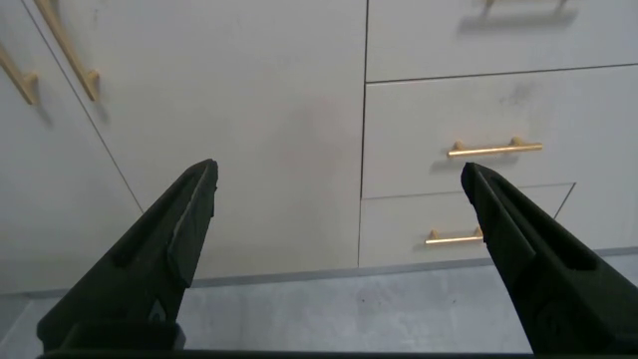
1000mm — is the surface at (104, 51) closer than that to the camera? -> Yes
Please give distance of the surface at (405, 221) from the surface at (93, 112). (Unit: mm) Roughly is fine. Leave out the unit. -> 545
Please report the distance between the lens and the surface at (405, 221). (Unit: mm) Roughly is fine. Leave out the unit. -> 634
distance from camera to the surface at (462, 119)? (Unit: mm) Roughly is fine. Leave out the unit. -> 498
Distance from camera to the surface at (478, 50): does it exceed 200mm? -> Yes
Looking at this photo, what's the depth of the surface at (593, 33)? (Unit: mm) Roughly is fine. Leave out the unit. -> 432
